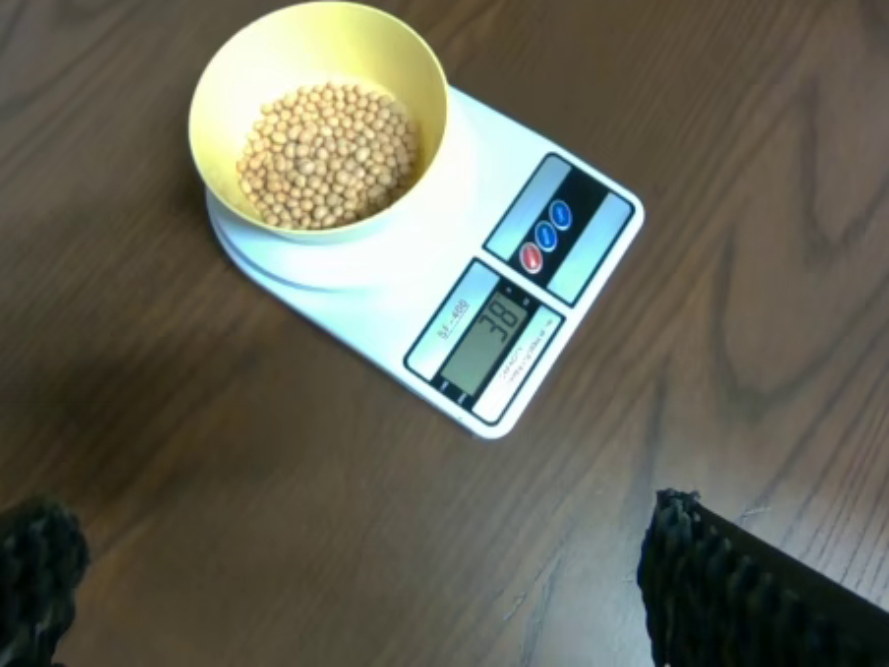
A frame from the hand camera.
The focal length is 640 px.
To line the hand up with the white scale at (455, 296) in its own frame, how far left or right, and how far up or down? right: 4.4 cm and down: 6.0 cm
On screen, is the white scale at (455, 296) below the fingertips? no
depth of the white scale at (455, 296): about 31.9 cm
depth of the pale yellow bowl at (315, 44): about 31.8 cm
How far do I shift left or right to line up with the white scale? right: 4.4 cm
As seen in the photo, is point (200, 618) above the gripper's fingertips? no
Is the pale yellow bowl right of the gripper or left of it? left
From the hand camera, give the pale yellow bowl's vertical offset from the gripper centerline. up: 5.4 cm
